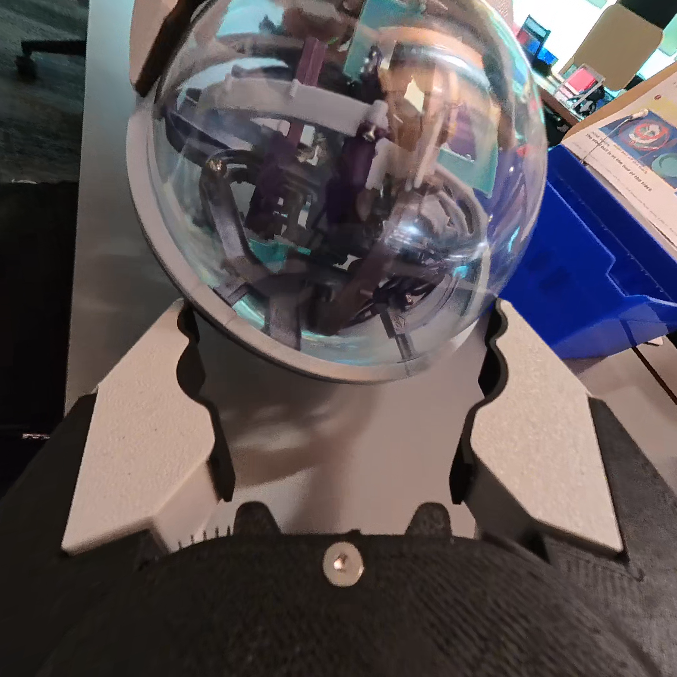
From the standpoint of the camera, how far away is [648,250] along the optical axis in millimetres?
373

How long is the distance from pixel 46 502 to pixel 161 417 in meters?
0.022

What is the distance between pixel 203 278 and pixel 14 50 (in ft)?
6.113

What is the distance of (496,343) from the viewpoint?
0.099 m

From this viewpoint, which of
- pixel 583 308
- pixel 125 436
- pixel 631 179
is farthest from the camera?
pixel 631 179

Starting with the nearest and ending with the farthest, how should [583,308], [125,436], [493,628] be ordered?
1. [493,628]
2. [125,436]
3. [583,308]

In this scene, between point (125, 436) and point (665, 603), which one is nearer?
point (665, 603)

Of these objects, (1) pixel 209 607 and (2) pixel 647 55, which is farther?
(2) pixel 647 55

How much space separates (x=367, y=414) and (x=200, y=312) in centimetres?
11.5

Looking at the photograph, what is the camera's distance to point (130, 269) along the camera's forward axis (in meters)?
0.172

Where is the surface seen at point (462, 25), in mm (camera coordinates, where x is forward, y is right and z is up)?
(98, 36, 92)

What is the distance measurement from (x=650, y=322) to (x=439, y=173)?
0.292m

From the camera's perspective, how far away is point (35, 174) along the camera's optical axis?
3.233ft

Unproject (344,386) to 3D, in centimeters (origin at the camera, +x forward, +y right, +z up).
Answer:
(19.8, 0.3, -2.7)

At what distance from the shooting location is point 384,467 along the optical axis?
0.183 meters

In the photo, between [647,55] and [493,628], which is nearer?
[493,628]

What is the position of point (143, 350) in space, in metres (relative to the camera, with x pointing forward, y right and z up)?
(0.097, -0.054, -0.003)

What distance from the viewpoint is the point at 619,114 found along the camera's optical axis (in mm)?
436

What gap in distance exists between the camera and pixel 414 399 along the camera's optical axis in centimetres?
21.8

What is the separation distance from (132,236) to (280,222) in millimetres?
125

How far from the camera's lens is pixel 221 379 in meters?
0.166

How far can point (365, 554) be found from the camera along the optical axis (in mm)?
52

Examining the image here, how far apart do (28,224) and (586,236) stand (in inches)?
15.45
